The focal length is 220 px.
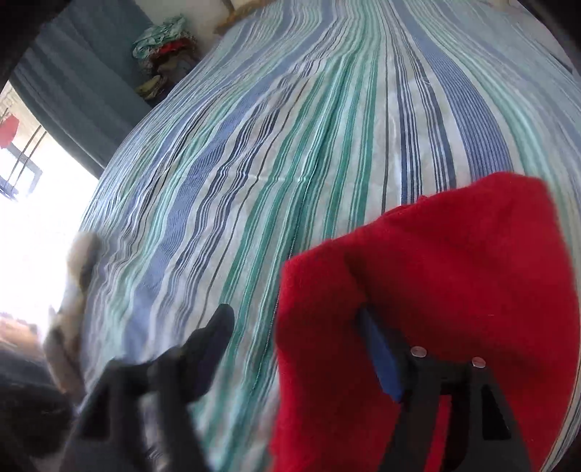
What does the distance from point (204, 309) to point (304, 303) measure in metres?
0.094

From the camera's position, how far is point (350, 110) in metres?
0.195

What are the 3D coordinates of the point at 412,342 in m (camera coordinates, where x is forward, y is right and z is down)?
(0.096, 0.061, 0.047)

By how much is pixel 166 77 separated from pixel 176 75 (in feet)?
0.267

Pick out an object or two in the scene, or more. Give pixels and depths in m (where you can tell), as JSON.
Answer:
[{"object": "red garment", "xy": [453, 290], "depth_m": 0.093}, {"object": "bright window", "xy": [32, 217]}]

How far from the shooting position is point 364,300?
108 mm

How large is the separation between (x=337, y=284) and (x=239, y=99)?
36.4cm

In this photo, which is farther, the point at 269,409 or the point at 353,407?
the point at 269,409

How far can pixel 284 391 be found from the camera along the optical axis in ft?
0.324

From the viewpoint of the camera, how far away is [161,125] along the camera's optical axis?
465 mm

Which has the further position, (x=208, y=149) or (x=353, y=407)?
(x=208, y=149)

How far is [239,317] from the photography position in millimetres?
147

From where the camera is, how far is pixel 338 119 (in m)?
0.194

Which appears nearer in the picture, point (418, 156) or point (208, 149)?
point (418, 156)

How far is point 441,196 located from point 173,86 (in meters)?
2.010

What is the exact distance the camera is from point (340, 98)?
210 mm

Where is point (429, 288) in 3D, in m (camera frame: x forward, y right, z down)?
(0.099, 0.071, 0.019)

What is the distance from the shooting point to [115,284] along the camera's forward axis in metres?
0.238
